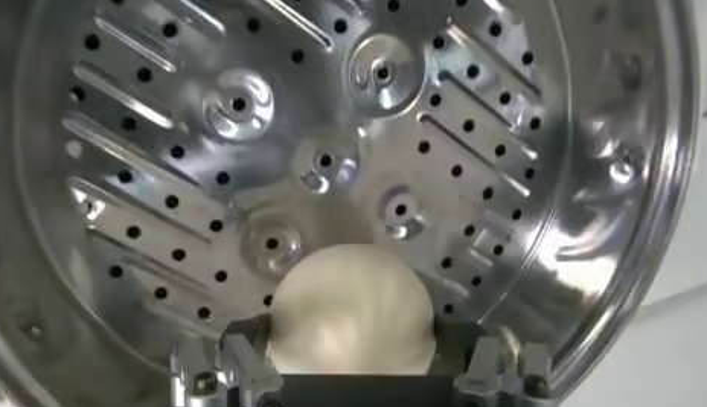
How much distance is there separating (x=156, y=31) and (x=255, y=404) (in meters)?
0.162

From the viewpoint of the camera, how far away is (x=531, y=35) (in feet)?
0.858

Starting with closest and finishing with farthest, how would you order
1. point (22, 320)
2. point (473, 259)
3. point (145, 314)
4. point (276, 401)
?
point (276, 401) → point (22, 320) → point (145, 314) → point (473, 259)

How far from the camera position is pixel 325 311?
0.221 meters

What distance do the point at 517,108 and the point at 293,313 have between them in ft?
0.523

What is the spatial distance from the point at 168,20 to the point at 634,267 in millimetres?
236

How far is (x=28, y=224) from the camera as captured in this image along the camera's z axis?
0.210 m

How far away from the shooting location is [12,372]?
17.4 centimetres

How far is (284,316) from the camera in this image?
0.226 meters

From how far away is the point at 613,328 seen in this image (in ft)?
0.773

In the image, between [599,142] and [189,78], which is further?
[599,142]

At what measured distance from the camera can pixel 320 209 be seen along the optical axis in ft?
0.853

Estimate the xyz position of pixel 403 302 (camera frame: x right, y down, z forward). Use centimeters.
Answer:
(2.2, 4.5, 22.7)

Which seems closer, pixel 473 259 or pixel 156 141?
pixel 156 141

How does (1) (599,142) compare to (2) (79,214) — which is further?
(1) (599,142)

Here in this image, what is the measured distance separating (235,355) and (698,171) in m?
0.520

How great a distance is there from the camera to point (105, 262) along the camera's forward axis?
0.240 meters

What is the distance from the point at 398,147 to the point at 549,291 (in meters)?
0.111

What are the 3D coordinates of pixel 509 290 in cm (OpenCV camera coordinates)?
(9.2, 5.2, 30.0)

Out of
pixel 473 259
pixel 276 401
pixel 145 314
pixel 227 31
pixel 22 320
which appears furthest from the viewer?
pixel 473 259

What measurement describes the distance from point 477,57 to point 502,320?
146mm

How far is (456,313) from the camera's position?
0.985ft

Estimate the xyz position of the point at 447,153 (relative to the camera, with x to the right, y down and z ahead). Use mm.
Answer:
(49, -27, 268)
